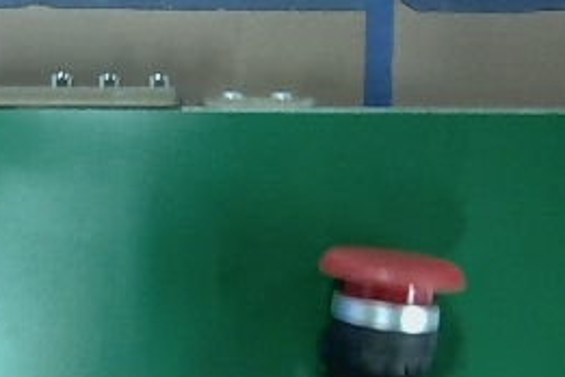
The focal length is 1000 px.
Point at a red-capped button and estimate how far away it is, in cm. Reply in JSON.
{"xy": [373, 274], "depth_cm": 28.6}
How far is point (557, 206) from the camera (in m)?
0.291
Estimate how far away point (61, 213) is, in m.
0.292
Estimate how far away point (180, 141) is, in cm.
29.0
